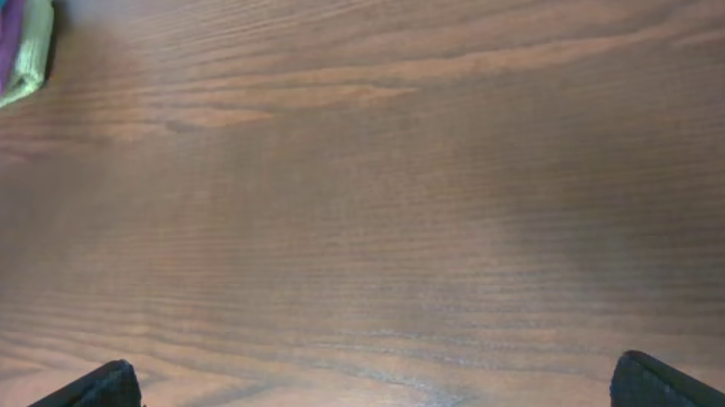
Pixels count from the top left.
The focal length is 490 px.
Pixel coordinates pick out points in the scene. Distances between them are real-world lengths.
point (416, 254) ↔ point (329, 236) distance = 57 mm.
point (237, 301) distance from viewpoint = 304 mm.
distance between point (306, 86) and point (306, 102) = 14 mm.
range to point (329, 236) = 295 mm.
